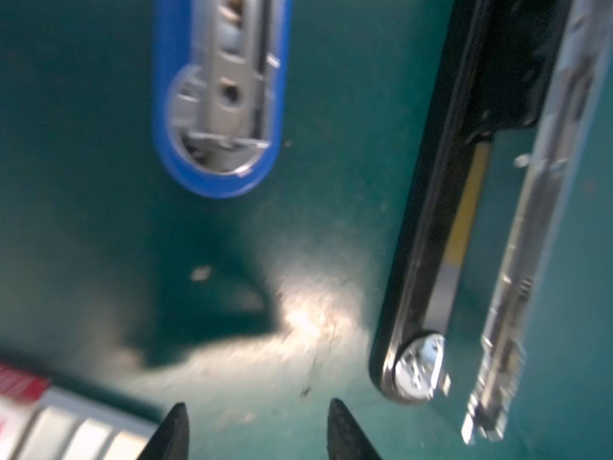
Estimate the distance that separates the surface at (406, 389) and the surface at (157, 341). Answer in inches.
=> Approximately 4.3 in.
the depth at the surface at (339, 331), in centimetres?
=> Approximately 12.5 cm.
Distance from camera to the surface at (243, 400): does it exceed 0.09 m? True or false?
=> True.
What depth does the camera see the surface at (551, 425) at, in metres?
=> Approximately 0.189 m.
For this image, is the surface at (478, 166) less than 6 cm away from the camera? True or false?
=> False.
